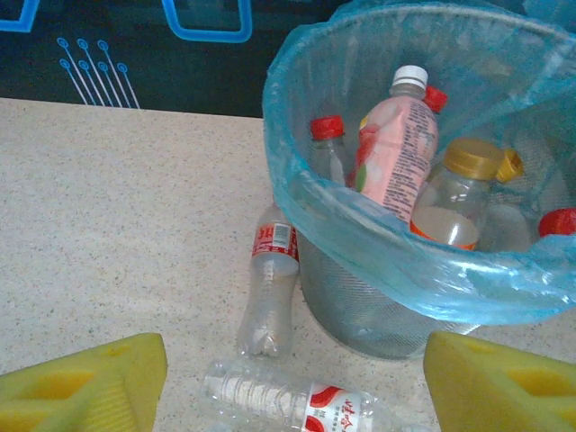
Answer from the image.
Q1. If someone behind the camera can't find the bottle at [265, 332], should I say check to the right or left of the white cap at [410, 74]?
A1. left

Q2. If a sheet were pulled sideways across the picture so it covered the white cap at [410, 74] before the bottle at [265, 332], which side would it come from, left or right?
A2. right

